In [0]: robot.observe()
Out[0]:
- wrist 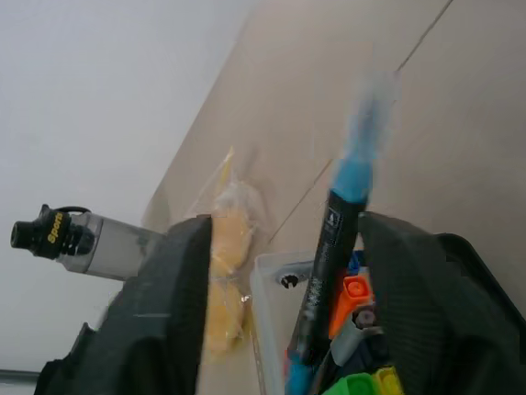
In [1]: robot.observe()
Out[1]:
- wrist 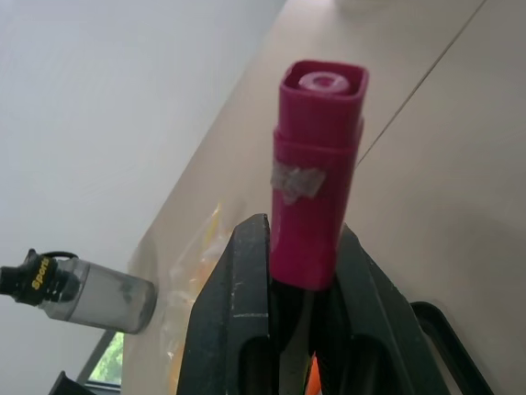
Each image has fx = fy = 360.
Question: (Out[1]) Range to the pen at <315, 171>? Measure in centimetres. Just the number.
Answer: 5.7

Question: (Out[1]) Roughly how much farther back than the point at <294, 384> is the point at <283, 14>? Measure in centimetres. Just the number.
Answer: 51.1

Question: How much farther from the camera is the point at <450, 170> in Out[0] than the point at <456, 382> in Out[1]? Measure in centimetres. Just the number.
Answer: 3.9

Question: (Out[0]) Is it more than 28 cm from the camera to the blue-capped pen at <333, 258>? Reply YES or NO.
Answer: NO

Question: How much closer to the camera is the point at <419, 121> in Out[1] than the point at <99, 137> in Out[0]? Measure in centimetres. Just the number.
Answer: 43.8

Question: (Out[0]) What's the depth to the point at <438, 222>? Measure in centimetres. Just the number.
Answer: 17.9

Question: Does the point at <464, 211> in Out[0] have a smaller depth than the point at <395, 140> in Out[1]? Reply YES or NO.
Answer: YES

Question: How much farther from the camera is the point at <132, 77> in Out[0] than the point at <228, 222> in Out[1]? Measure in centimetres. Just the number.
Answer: 21.7

